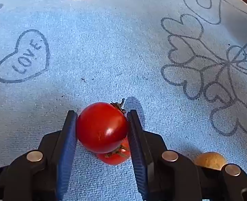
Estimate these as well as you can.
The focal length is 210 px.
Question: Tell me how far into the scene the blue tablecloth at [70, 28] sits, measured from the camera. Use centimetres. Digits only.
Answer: 24.6

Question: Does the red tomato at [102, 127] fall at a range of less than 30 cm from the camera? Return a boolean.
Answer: true

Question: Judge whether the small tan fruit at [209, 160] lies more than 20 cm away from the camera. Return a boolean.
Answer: false

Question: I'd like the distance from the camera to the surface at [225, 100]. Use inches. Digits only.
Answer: 8.4

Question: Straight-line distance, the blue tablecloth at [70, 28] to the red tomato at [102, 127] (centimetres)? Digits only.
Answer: 18.0

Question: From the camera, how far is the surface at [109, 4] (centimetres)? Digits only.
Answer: 29.7

